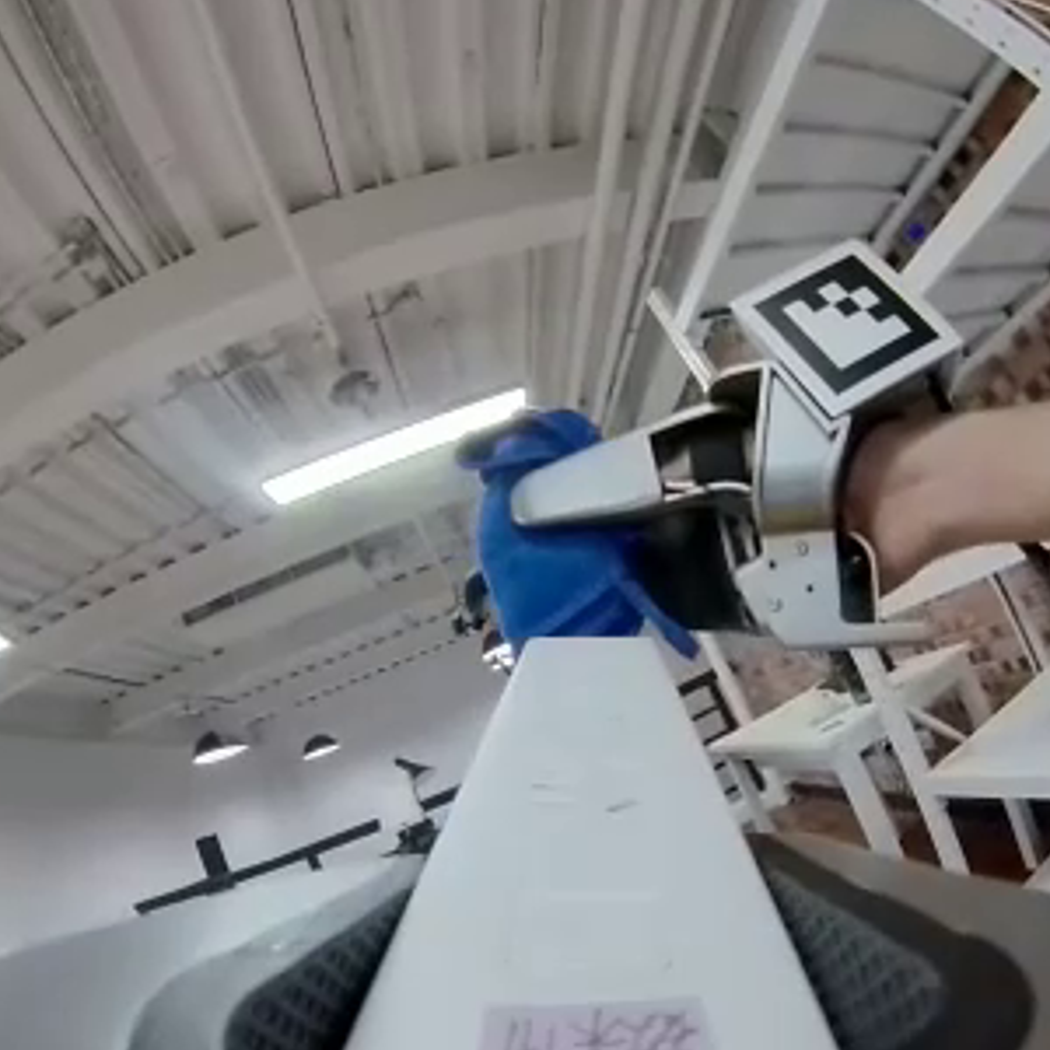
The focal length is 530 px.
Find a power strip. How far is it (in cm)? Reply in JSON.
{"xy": [586, 852], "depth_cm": 8.5}
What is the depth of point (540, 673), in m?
0.146
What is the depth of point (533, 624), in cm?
22.4
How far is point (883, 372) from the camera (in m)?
0.147
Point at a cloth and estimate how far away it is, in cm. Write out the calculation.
Pixel: (547, 540)
Edges: (486, 593), (622, 529)
Span in pixels = sqrt((622 - 486)^2 + (593 - 529)^2) = 150 px
Actual span: about 6.6 cm
Depth = focal length * actual span / span in pixels = 530 * 6.6 / 150 = 23.3 cm
